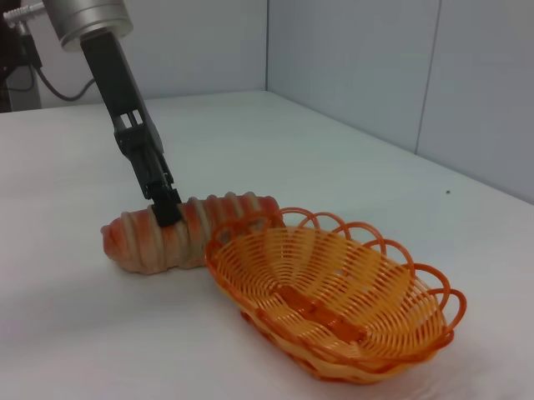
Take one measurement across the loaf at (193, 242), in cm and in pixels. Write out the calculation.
Actual span ≈ 5.0 cm
Endpoints: (186, 203), (198, 266)
Span in the image = sqrt((198 - 186)^2 + (266 - 203)^2) = 64 px
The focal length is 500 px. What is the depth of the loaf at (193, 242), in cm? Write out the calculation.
Depth = focal length * actual span / span in the image = 500 * 5.0 / 64 = 39.1 cm
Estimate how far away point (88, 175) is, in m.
0.56
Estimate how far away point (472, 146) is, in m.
0.57
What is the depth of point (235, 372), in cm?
29.2
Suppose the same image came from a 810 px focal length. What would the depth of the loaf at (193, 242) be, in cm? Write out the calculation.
Depth = focal length * actual span / span in the image = 810 * 5.0 / 64 = 63.3 cm
